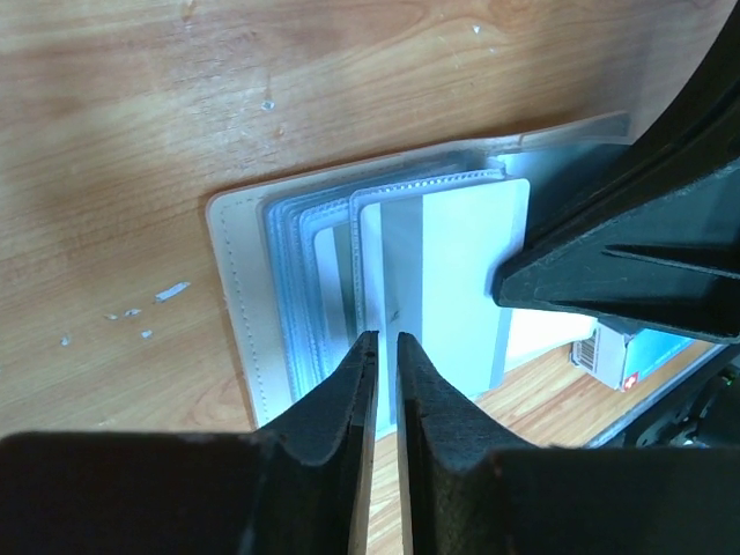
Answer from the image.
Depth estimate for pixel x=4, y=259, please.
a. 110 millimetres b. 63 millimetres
a
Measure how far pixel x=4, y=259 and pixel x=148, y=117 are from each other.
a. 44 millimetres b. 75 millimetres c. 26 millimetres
a
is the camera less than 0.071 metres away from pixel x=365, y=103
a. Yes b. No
b
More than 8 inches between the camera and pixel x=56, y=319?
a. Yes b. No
b
